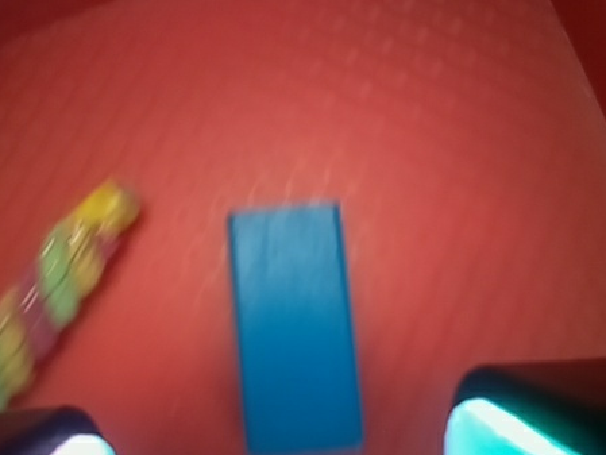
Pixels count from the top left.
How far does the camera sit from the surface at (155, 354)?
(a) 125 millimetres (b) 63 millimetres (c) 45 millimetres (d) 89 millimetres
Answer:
a
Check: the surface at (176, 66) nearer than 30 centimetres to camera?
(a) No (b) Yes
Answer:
b
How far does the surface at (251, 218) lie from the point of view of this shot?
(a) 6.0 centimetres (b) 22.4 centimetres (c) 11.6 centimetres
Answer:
c
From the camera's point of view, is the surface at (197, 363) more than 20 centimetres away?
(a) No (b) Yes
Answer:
a
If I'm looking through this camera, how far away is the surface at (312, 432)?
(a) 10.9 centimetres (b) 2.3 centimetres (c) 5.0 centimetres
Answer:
a
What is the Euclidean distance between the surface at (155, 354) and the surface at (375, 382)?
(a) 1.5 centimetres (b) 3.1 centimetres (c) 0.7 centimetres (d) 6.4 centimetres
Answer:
d
